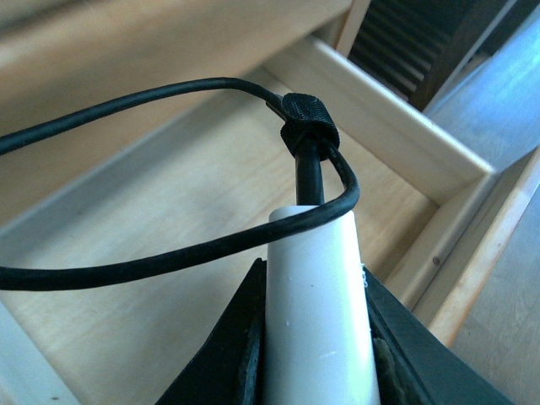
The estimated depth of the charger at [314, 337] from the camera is 6.8 cm.
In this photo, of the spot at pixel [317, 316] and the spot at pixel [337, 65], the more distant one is the spot at pixel [337, 65].
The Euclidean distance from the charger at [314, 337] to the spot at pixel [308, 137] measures 6.0 cm.
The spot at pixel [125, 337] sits 24.3 cm from the camera.
